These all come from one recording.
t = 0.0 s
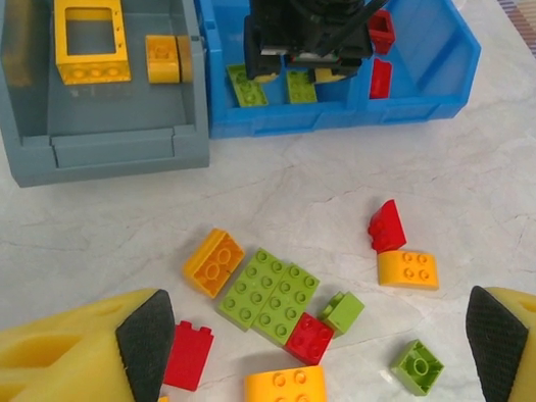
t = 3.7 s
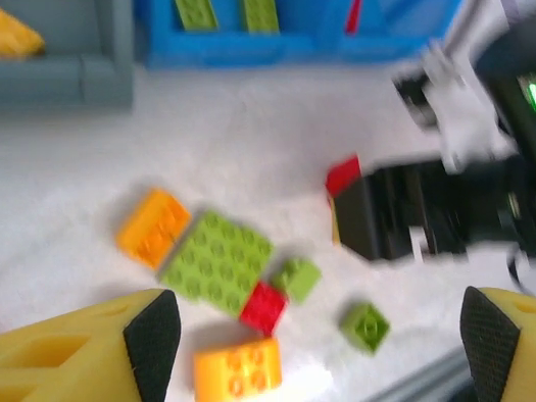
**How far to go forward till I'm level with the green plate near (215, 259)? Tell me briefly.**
17.0 cm more.

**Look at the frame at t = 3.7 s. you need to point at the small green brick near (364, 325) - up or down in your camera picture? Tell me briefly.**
Move down in the image.

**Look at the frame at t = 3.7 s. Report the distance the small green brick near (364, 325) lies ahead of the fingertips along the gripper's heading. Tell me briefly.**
Around 17.8 cm forward.

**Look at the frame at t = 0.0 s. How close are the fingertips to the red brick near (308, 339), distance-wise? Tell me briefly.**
About 26.7 cm from the red brick near (308, 339).

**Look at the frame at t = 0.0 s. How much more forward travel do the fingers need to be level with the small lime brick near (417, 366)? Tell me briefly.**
About 16.8 cm along the axis.

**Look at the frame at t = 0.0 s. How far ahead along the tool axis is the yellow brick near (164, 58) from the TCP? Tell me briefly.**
It's 36.9 cm.

